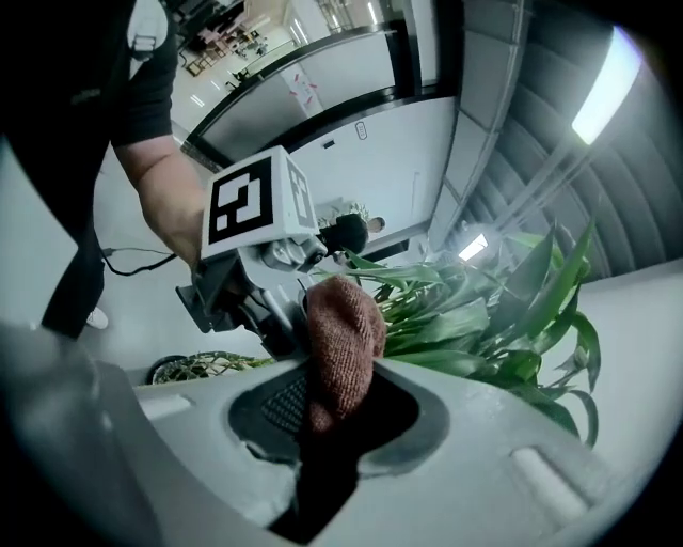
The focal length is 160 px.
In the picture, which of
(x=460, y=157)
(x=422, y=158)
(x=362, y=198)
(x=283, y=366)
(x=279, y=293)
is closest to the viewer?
(x=283, y=366)

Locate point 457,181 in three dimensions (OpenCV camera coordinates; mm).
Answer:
(1775, -1452, 2001)

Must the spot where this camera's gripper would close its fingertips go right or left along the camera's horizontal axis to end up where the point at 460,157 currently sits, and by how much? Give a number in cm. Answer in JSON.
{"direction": "right", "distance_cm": 162.1}

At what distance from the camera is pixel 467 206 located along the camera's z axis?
239.1 centimetres

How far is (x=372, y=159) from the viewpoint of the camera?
2.128 meters

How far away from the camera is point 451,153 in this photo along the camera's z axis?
1.769m

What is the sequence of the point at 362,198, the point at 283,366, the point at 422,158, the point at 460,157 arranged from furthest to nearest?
the point at 362,198 > the point at 422,158 > the point at 460,157 > the point at 283,366

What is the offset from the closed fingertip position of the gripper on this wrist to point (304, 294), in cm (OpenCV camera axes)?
(-2.7, -3.5, 3.1)

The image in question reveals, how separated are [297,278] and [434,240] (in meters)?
4.905

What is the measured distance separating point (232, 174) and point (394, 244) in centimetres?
526.6

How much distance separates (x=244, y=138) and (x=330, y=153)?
44.30 inches

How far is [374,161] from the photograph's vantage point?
216.7 centimetres

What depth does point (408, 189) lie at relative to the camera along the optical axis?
293.3 centimetres

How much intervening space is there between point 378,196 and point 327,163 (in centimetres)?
129.8

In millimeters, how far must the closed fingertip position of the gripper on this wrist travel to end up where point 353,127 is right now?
2392

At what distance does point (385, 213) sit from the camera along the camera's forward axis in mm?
3566

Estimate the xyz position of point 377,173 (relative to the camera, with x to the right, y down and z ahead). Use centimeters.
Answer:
(56.0, -168.0, 241.1)

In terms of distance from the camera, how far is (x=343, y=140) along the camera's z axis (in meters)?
1.736

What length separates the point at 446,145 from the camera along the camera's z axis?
1970mm

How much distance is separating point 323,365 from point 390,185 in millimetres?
3282

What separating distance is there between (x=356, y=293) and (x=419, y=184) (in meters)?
3.619

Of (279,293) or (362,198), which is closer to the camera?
(279,293)

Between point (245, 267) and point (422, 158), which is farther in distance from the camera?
point (422, 158)

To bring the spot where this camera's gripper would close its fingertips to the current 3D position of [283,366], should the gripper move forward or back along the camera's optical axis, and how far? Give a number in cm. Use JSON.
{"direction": "back", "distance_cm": 2.7}

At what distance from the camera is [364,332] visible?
79mm

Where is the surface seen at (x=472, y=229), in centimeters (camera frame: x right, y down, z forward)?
(239.7, -83.4, 247.6)

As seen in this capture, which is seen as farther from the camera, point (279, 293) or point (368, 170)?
point (368, 170)
